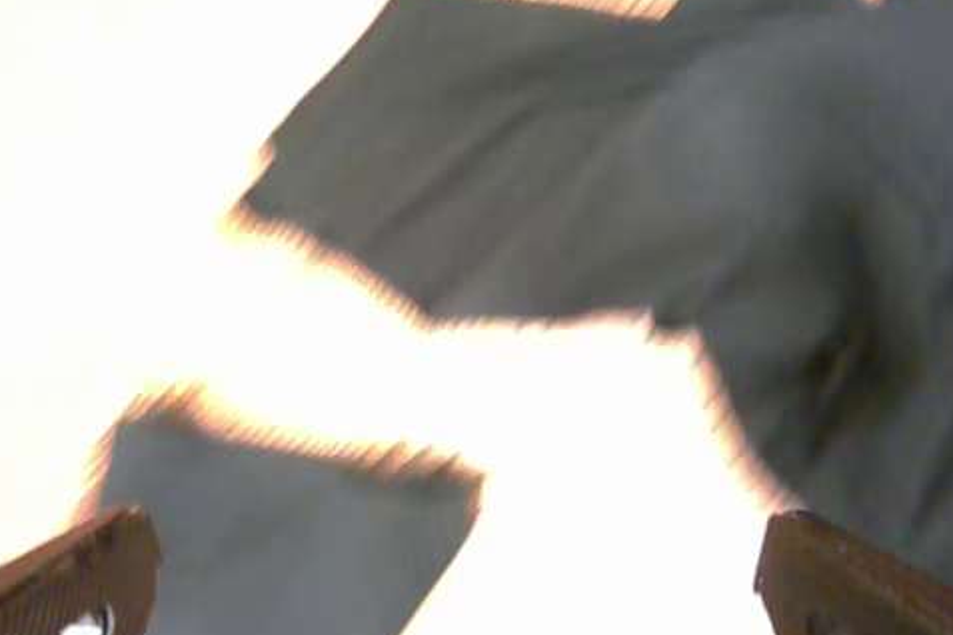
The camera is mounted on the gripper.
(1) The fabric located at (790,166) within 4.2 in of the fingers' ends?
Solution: No
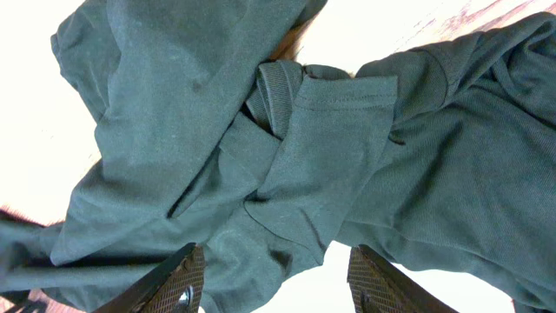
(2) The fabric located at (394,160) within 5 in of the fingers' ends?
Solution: No
